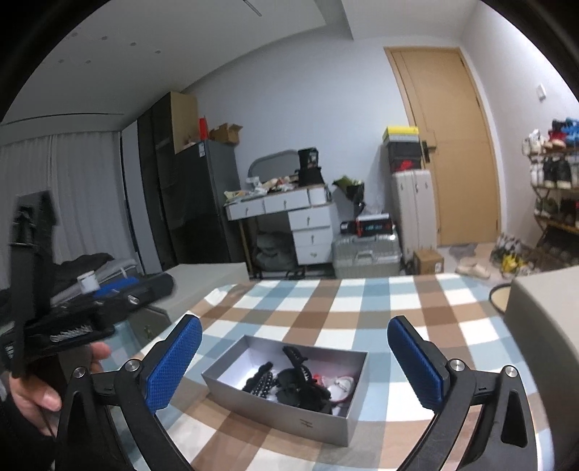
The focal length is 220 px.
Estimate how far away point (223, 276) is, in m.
0.675
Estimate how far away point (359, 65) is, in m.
1.588
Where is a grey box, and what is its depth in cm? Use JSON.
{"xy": [226, 376], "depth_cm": 26.4}
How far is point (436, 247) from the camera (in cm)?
145.2
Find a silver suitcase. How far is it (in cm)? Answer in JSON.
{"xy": [358, 257], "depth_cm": 147.1}
